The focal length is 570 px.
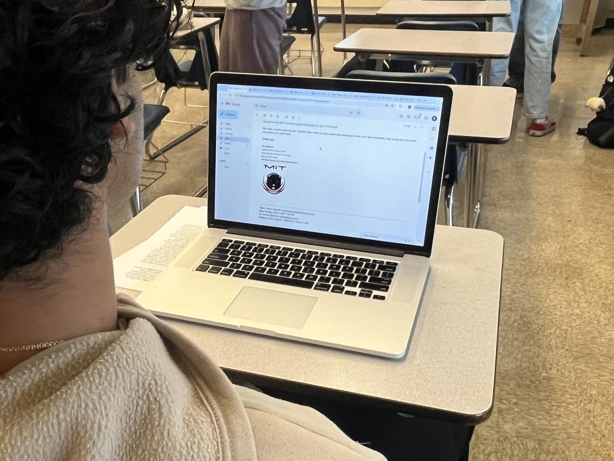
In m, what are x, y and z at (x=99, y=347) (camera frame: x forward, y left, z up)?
(0.44, 0.16, -0.09)

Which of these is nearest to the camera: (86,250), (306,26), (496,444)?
(86,250)

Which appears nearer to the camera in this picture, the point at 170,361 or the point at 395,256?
the point at 170,361

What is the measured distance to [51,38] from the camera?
34 centimetres

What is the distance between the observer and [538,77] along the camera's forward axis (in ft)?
10.5

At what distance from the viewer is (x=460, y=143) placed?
1697 millimetres

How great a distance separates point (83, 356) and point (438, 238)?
0.75 m

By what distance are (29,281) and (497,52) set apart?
207 centimetres

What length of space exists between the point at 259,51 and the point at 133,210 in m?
1.03

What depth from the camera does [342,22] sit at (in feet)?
18.9

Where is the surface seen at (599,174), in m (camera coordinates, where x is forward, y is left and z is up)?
(2.83, -1.45, 0.28)

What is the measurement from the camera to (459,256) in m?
0.99

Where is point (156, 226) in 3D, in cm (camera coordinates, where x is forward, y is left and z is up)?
(112, 30, 1)

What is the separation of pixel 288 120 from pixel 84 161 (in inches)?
22.7

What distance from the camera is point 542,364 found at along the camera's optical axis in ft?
5.61

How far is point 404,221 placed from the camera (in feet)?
3.07

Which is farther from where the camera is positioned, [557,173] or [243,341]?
[557,173]

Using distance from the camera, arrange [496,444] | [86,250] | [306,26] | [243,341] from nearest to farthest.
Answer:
1. [86,250]
2. [243,341]
3. [496,444]
4. [306,26]

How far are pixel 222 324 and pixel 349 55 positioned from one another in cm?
477

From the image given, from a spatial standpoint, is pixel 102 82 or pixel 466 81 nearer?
pixel 102 82

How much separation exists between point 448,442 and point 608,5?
5861mm

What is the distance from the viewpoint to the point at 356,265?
36.8 inches

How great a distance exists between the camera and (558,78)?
4292mm
